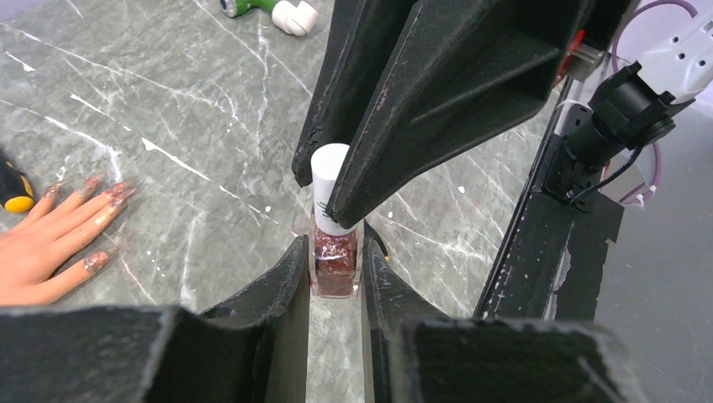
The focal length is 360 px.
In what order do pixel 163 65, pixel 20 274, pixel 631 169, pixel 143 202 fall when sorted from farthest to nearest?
pixel 631 169
pixel 163 65
pixel 143 202
pixel 20 274

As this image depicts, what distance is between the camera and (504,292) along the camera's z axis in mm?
409

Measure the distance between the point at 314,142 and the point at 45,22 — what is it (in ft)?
1.971

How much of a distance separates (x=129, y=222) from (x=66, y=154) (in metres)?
0.118

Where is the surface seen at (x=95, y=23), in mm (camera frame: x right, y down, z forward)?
(-366, -254, 504)

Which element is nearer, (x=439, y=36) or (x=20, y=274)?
(x=439, y=36)

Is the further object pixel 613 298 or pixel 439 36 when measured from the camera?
pixel 613 298

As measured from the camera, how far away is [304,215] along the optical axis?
41.8 centimetres

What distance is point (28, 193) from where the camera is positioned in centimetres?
35.7

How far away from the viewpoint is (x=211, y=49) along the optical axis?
51.6 cm

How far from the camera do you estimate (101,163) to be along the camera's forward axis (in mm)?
406

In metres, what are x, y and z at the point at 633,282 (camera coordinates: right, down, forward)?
(0.343, 0.097, 0.443)

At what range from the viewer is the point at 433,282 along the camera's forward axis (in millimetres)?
404

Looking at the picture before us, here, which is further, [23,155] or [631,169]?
[631,169]

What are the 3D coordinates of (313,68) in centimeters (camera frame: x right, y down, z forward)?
(-6.2, -19.9, 53.2)

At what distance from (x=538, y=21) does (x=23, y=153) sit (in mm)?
512

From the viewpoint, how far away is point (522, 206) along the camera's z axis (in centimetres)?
47.4

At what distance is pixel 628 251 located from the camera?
46.3 cm

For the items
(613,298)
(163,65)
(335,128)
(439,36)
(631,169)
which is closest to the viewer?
(439,36)

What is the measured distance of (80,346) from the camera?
0.031 metres

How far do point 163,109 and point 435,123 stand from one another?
0.446 metres

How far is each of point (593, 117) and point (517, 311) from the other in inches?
11.02

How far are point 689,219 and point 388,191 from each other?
0.604 metres
